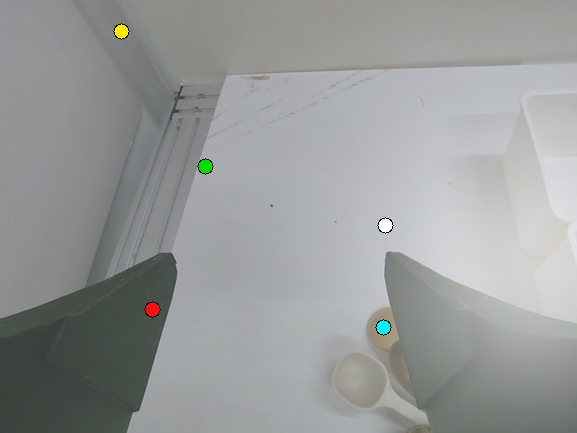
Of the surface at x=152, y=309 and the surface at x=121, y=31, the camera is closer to the surface at x=152, y=309.
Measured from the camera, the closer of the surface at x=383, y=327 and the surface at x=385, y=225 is the surface at x=383, y=327.
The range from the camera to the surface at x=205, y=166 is 0.477 meters.
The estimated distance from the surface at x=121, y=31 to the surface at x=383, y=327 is 0.541 meters.
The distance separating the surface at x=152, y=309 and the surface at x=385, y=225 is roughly 0.310 meters.
